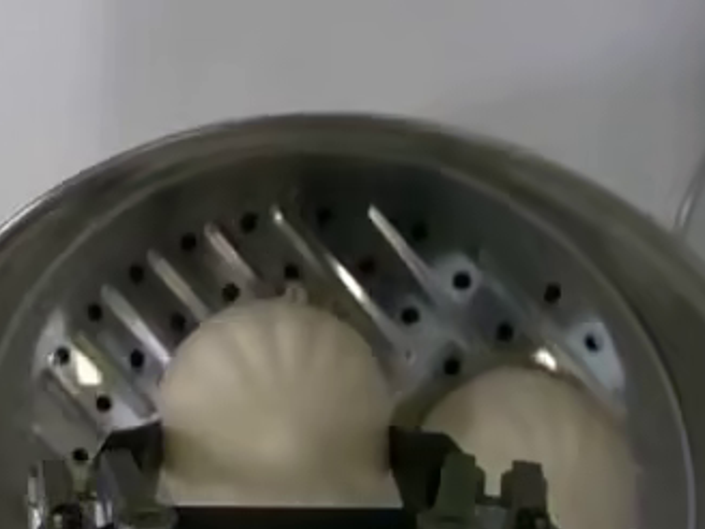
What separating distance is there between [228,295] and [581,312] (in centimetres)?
13.1

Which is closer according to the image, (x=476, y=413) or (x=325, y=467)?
(x=325, y=467)

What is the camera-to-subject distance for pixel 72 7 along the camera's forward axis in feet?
1.282

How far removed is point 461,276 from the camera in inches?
10.72

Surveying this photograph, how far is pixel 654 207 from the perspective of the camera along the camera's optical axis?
42.3cm

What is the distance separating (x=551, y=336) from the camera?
0.904 ft

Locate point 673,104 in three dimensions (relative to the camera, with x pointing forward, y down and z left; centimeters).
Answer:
(42.0, -8.8, -17.4)

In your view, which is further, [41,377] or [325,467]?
[41,377]

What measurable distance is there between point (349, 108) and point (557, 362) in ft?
0.652

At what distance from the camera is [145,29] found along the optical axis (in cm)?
39.5

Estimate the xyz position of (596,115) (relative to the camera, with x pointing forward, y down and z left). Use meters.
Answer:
(0.418, -0.083, -0.133)

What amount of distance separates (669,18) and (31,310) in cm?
36.9

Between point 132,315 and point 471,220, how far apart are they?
0.133 meters

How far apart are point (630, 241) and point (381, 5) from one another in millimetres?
250

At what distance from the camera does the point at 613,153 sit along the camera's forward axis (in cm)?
42.0

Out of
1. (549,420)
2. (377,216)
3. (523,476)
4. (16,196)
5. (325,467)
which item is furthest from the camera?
(16,196)

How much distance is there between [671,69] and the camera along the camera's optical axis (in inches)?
16.50

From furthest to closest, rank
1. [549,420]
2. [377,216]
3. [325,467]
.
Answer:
[377,216], [549,420], [325,467]

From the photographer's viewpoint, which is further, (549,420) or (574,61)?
(574,61)

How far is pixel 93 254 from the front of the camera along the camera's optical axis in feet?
0.853

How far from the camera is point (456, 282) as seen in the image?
0.894 ft

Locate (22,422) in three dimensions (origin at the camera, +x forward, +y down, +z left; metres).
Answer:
(0.266, 0.064, 0.133)

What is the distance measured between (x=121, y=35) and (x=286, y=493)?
29.6cm
